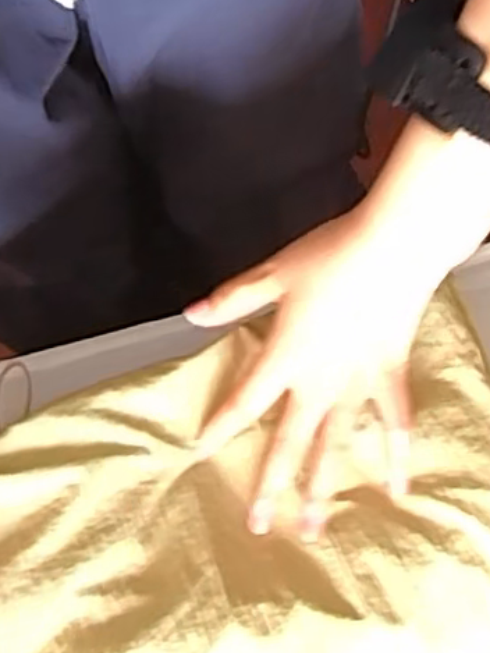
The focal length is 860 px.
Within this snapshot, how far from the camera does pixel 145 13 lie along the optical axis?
1.701ft

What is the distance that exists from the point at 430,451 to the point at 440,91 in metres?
0.19

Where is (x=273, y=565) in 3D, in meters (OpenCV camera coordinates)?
(0.014, 0.115, 0.429)

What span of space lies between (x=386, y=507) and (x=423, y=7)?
239 millimetres

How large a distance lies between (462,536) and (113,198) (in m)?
0.38

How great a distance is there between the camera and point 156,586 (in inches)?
16.77

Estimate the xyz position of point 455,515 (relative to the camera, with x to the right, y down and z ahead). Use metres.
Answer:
(0.102, 0.090, 0.423)

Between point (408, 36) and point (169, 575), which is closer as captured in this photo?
point (408, 36)

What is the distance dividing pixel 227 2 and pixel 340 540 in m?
0.32

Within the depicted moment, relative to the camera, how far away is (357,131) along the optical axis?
643 mm

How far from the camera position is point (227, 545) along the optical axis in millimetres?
435

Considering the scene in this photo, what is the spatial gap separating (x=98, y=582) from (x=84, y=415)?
79 millimetres

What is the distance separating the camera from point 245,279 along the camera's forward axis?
0.42 meters

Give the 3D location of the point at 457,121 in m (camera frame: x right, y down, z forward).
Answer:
(0.080, -0.077, 0.315)

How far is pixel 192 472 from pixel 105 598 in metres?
0.07

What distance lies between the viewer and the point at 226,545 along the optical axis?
0.43m

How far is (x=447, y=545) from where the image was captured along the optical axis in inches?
16.58

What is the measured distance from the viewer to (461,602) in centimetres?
41.5

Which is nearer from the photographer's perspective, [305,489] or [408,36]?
[408,36]

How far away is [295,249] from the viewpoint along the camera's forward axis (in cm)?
40.5
